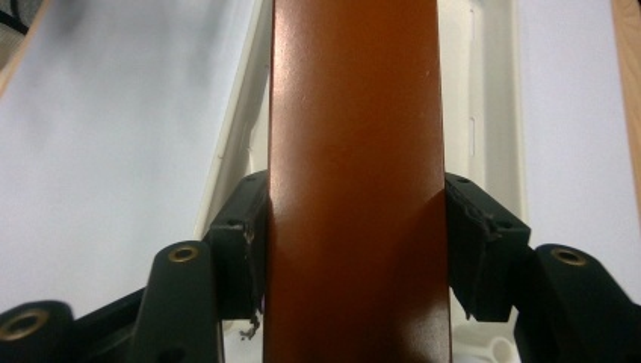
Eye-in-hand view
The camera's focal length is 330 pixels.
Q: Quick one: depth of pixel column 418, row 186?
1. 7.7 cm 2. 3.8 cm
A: 1.
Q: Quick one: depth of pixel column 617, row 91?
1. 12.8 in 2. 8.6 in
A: 1.
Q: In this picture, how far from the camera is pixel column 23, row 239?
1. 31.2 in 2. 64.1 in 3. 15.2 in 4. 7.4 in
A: 4.
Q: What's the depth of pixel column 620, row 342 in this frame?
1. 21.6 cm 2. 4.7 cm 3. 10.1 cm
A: 2.
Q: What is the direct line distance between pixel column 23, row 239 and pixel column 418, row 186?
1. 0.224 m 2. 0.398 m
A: 1.
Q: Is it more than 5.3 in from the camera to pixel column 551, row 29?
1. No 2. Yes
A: 2.
